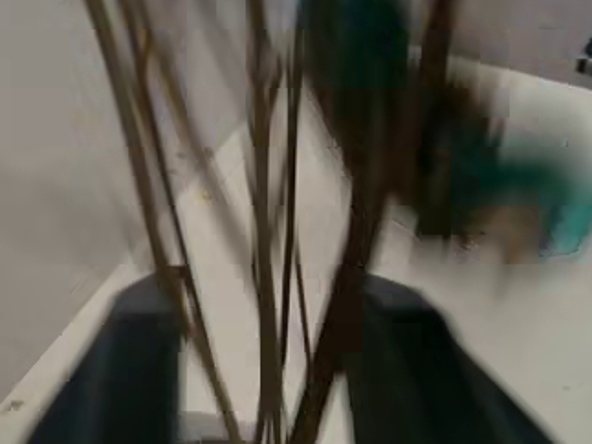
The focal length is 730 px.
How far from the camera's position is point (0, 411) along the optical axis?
0.301 meters

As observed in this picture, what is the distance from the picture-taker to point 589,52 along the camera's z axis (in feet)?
0.756

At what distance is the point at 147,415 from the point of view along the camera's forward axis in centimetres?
6.9

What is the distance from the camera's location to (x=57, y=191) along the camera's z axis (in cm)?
42.4

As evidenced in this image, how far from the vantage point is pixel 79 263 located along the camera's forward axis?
381mm

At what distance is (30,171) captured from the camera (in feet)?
1.436
